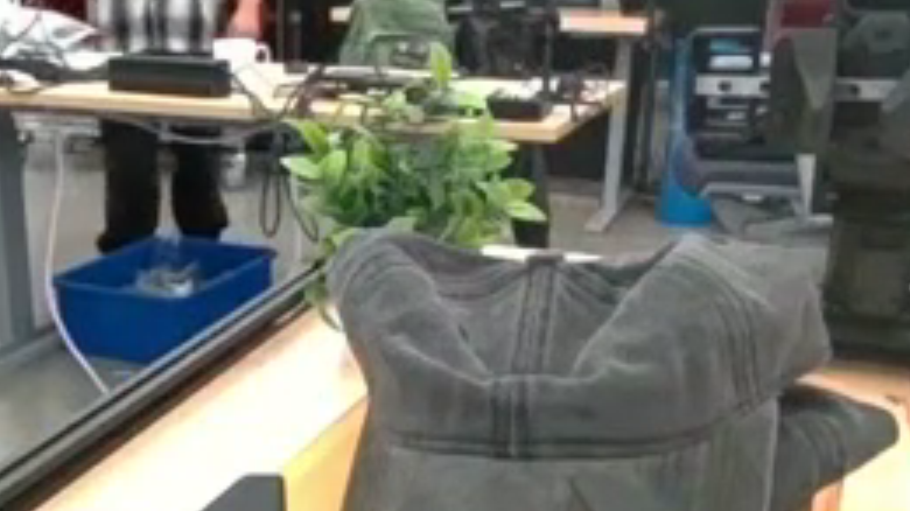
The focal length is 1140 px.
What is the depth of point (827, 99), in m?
0.520
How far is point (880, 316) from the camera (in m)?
0.701
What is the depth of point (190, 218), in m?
3.200
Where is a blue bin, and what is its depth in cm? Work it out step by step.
Location: (134, 327)
Endpoints: (67, 332), (272, 252)
Size in pixels = √((272 − 67)² + (332 − 252)²) = 220 px
Real size ≈ 59.3 cm
Depth = focal length × real size ÷ size in pixels = 1140 × 59.3 ÷ 220 = 307.3 cm
